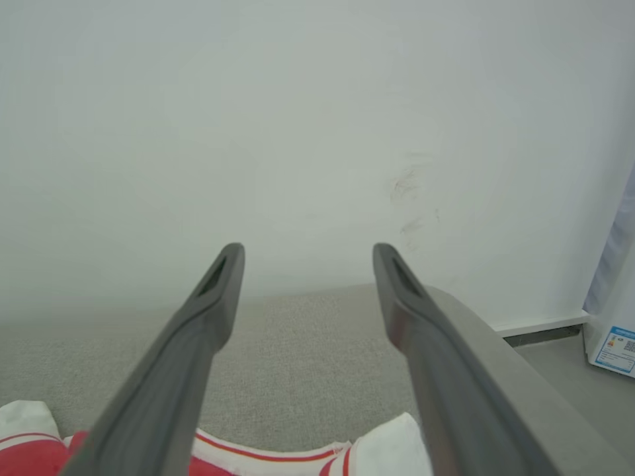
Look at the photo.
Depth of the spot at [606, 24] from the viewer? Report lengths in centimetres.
The spot at [606, 24] is at a depth of 56.1 centimetres.
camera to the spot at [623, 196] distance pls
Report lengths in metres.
Seen from the camera, the spot at [623, 196] lies at a depth of 0.715 metres.
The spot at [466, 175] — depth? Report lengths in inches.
The distance between the lens and the spot at [466, 175] is 24.6 inches.
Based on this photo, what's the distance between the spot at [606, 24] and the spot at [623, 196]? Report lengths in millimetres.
The actual distance between the spot at [606, 24] and the spot at [623, 196] is close to 365 millimetres.
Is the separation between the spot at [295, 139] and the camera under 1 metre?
yes
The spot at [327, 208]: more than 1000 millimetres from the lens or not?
no
